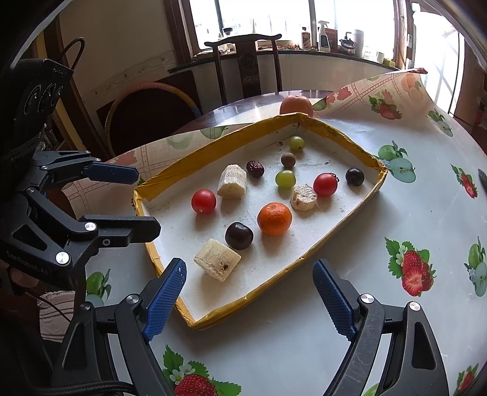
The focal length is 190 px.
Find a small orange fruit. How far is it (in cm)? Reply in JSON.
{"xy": [274, 217], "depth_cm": 18.2}
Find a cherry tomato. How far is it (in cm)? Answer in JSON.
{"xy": [203, 201], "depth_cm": 21.2}
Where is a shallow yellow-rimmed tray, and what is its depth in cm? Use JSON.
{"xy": [207, 300], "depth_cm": 16.3}
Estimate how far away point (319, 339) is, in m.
0.13
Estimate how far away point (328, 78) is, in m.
1.01
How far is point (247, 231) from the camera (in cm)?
18.5
